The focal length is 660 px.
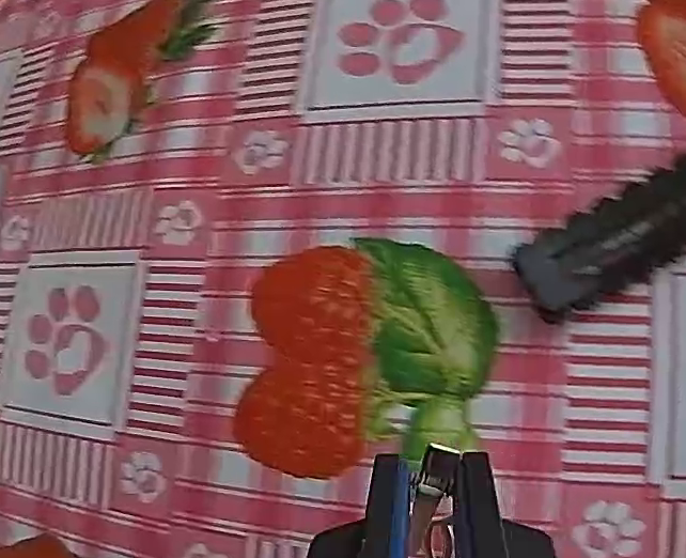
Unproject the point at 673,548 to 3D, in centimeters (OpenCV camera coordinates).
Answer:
(9.3, 7.7, 15.9)

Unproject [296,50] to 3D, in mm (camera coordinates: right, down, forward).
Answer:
(-20, -92, 254)

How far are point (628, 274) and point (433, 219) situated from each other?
0.066 metres

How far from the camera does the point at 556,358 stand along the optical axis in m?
0.188

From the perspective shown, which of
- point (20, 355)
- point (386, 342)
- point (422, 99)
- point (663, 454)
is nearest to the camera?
point (663, 454)

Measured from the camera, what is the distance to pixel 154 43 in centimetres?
28.5

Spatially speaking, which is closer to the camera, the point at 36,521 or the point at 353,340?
the point at 353,340

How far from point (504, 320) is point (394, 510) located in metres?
0.112

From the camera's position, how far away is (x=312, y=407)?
208mm

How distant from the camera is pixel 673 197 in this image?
0.601 ft

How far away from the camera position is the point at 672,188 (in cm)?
18.4

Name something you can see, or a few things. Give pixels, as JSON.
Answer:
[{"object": "small metal clip", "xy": [435, 504]}]

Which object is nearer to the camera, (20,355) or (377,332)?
(377,332)

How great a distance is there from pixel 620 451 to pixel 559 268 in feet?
0.187

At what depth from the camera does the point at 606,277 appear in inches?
7.17

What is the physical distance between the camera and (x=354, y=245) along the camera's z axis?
0.220 metres

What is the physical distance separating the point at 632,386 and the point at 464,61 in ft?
0.422

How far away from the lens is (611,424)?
176 mm
